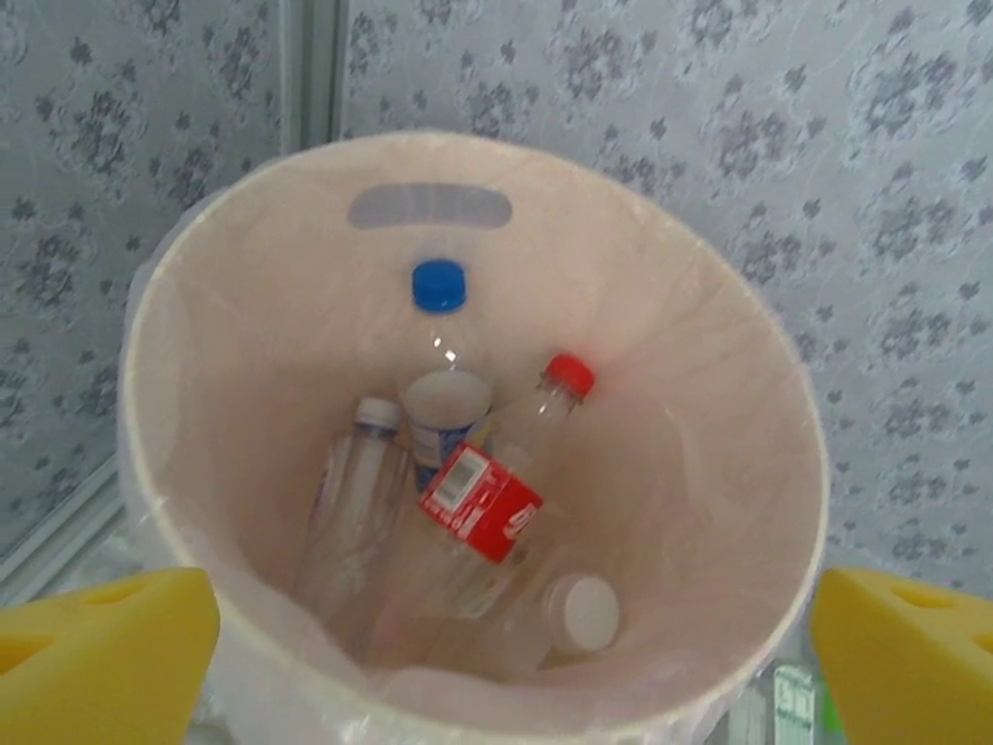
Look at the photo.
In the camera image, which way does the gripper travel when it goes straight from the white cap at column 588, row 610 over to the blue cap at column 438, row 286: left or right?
Left.

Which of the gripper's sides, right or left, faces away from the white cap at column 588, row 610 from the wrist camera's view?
Left.

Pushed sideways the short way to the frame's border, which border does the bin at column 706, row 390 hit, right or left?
Right.

